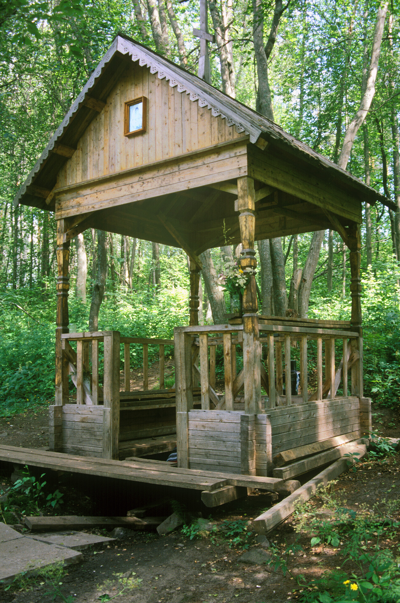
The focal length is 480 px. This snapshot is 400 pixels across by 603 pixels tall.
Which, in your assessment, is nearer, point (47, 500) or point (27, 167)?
point (47, 500)

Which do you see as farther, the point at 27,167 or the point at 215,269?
the point at 27,167

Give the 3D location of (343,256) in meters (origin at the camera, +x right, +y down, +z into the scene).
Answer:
(6.64, -2.06, 22.14)

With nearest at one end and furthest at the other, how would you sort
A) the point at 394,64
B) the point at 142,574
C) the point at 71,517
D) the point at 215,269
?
1. the point at 142,574
2. the point at 71,517
3. the point at 215,269
4. the point at 394,64

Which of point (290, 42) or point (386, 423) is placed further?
point (290, 42)

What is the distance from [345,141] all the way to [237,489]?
11.0 meters

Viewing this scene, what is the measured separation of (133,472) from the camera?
5.57 meters

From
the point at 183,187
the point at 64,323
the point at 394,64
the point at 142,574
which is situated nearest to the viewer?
the point at 142,574

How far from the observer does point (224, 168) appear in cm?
616

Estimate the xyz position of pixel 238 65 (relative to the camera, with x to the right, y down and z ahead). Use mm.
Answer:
(2254, -13768, 27922)

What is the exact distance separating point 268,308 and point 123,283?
1845 cm

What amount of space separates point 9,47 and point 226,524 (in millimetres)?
14773

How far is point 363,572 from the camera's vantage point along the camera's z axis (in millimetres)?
3156

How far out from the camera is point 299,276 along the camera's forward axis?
11.8 metres

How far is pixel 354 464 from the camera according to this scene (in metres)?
7.11

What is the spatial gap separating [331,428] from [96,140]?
5881 millimetres

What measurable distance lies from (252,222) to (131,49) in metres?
3.41

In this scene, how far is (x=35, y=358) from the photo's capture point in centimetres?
1402

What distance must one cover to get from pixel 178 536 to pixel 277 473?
128cm

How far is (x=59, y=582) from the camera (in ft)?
12.4

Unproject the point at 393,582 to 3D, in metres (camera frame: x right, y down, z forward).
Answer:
(1.23, 1.78, 3.04)

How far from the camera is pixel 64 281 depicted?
777cm

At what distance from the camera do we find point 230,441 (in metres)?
5.64
